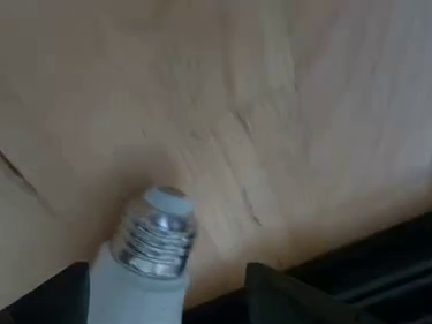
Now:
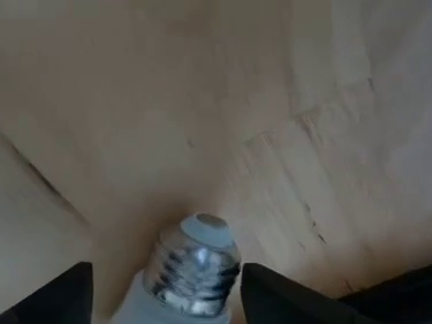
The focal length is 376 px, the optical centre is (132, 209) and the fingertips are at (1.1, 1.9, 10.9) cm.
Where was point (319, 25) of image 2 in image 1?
[254, 32]
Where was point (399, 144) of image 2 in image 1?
[319, 140]
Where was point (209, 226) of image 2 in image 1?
[170, 196]
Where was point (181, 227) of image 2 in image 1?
[144, 198]
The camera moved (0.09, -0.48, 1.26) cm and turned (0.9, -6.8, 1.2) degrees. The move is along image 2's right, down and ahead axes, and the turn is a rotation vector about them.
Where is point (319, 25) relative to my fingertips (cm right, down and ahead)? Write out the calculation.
Match in image 1: (254, 32)
Lens distortion: small
Without the rotation = (254, 32) rotated by (-0.9, 6.8, -1.2) degrees = (300, 28)
Shift in x = 300 − 319 = -19 px
Pixels from centre = 300 − 132 = 168 px
Depth = (focal length × move right − pixels from centre × move ahead) / shift = (376 × 0.09 − 168 × 1.26) / (-19) = (33.84 − 211.68) / (-19) = -177.84 / (-19) = 9.4 cm
Right of the camera = (x − centre x) × depth / focal length = (319 − 132) × 9.4 / 376 = 4.7 cm
Down from the camera = (y − centre y) × depth / focal length = (25 − 209) × 9.4 / 376 = -4.6 cm
From the fingertips = (right, down, depth) − fingertips = (4.7, -4.6, 9.4) − (1.1, 1.9, 10.9) = (3.6, -6.5, -1.5) cm
Would closing now pinch that exact spot? no
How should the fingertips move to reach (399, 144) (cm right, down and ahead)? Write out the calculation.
Match in image 1: (319, 140)
Lens distortion: small
Without the rotation = (319, 140) rotated by (-0.9, 6.8, -1.2) degrees = (376, 137)
Shift in x = 376 − 399 = -23 px
Pixels from centre = 376 − 132 = 244 px
Depth = (focal length × move right − pixels from centre × move ahead) / shift = (376 × 0.09 − 244 × 1.26) / (-23) = (33.84 − 307.44) / (-23) = -273.6 / (-23) = 11.9 cm
Right of the camera ≈ 8.6 cm
Down from the camera ≈ -2.1 cm
From the fingertips = (right, down, depth) − fingertips = (8.6, -2.1, 11.9) − (1.1, 1.9, 10.9) = (7.5, -4.0, 1.0) cm
Would closing now pinch that exact spot? no
